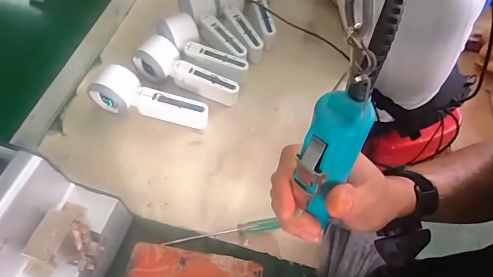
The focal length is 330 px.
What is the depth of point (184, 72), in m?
0.47
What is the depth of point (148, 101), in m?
0.44
